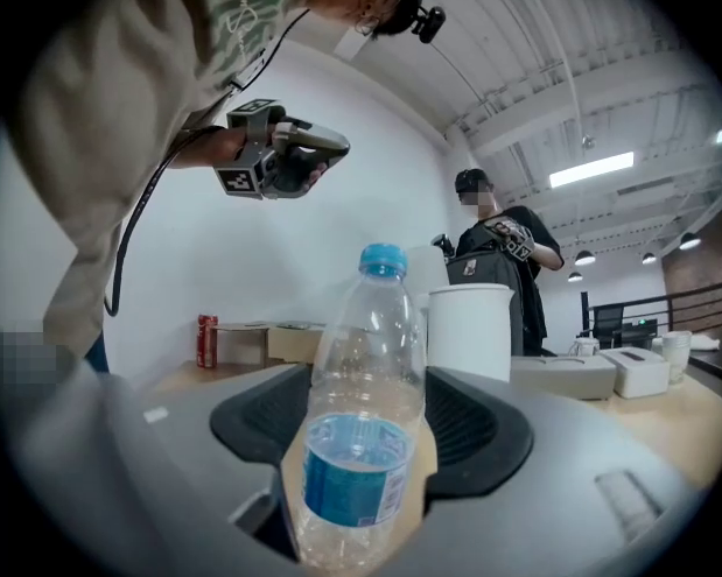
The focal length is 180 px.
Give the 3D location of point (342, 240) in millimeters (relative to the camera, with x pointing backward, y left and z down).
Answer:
(-712, 78, -198)

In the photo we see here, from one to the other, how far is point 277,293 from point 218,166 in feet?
1.408

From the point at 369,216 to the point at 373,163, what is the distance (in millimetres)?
376

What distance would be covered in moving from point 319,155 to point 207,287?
493mm

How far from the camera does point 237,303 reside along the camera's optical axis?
0.480m

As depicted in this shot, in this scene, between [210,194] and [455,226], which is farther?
[455,226]

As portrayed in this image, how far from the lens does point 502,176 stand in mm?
2032

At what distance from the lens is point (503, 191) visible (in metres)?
2.362

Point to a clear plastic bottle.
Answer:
[363,419]

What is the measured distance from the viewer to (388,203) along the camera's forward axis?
90.3 cm

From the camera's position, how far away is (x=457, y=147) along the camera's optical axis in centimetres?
139.4

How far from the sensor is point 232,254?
19.03 inches

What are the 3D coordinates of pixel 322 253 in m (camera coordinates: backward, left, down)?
(-0.657, 0.147, -0.134)

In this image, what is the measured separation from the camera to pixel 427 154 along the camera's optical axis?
1299mm

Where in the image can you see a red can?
(205, 342)

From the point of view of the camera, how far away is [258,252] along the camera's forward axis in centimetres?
53.0

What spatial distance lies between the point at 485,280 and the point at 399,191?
29.38 inches

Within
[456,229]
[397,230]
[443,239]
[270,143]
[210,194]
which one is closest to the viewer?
[270,143]

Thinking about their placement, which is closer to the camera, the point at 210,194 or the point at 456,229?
the point at 210,194
